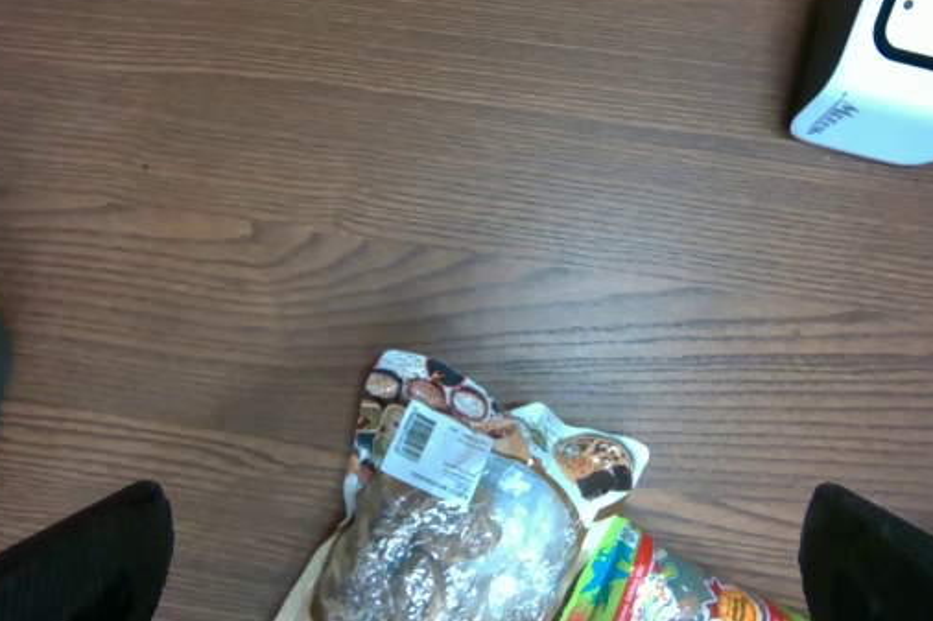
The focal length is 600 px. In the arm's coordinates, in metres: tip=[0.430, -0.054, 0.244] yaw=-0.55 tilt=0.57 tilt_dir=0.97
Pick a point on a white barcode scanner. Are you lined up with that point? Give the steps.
White barcode scanner: pixel (921, 54)
Spot straight below the gripper: (462, 417)
Error right in the image: about 0.227 m
Error up in the image: about 0.185 m
Image right, in the arm's axes = (cos(yaw), sin(yaw)) = (cos(-0.55), sin(-0.55)) = (0.853, -0.523)
Image up, in the arm's axes = (-sin(yaw), cos(yaw)) = (0.523, 0.853)
Move = error right * image right + error up * image up = 0.227 * (0.853, -0.523) + 0.185 * (0.523, 0.853) = (0.290, 0.039) m
New position = tip + move = (0.430, -0.054) + (0.290, 0.039) = (0.720, -0.015) m
Distance to move = sqrt(0.290^2 + 0.039^2) = 0.293 m
Lined up (within 0.02 m)? 0.293 >= 0.02, so no
